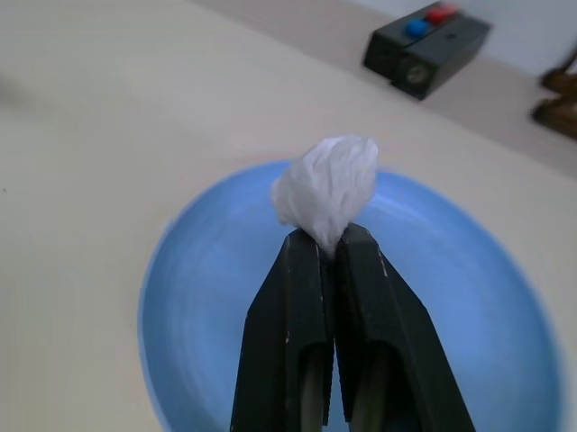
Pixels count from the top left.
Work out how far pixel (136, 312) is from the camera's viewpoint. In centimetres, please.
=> Approximately 18.8 cm.
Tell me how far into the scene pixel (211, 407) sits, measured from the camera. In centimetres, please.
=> Approximately 15.3 cm.
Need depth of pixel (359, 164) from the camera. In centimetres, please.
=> Approximately 8.9 cm.
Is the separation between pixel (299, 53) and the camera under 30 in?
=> Yes.
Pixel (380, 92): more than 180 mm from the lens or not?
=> Yes.
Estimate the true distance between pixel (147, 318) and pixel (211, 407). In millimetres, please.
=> Approximately 49 mm.
